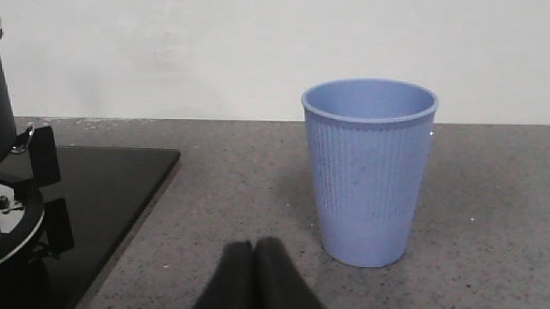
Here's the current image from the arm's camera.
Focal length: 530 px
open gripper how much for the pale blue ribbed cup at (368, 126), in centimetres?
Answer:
Roughly 6.5 centimetres
